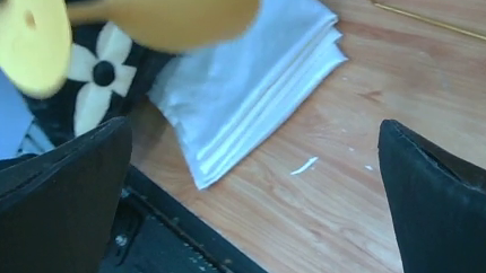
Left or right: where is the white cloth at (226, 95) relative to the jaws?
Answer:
left
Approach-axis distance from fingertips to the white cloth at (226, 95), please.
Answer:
23.9 centimeters
